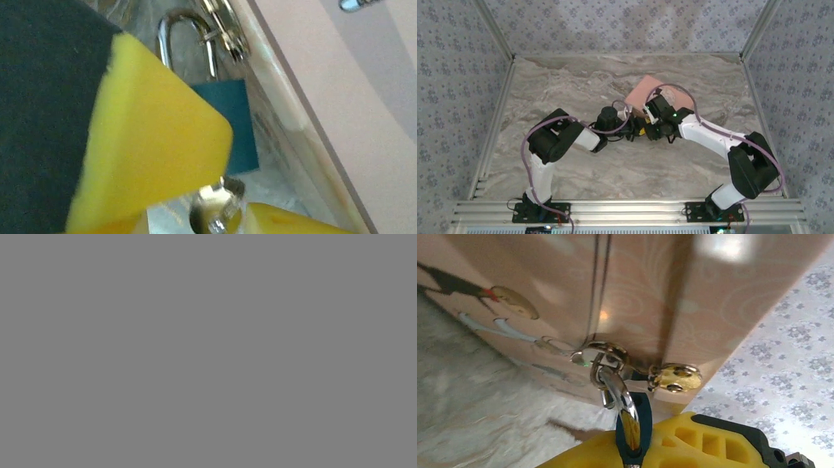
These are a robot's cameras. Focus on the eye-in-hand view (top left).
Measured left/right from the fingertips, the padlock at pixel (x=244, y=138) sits 1.2 centimeters right.
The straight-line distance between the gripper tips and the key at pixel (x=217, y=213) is 0.8 centimeters.
